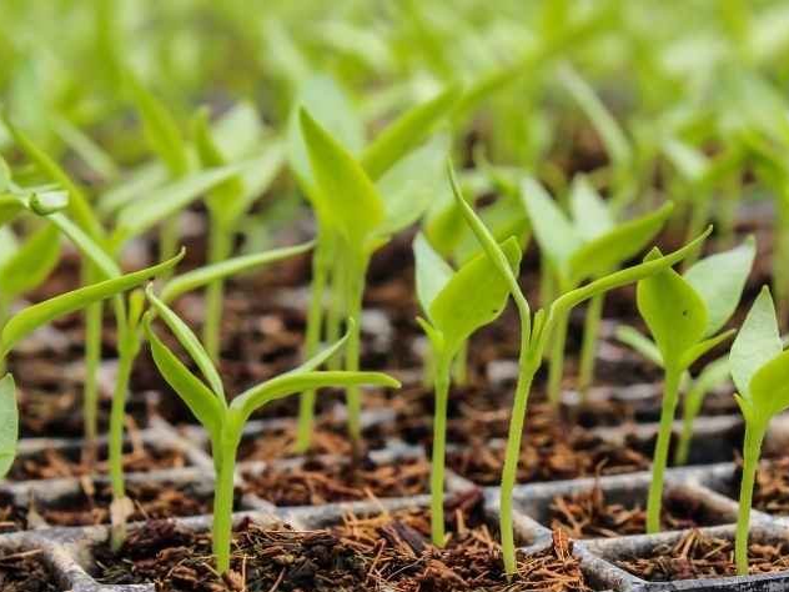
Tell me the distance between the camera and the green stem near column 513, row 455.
372 mm
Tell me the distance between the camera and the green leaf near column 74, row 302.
351 mm
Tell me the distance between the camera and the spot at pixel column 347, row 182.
407 mm
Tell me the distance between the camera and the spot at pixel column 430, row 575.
364 mm
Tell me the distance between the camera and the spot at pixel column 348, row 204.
414 mm
